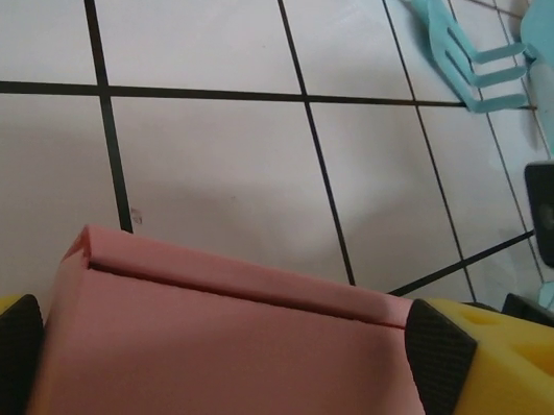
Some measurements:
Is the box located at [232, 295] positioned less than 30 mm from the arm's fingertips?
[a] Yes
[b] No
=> [a]
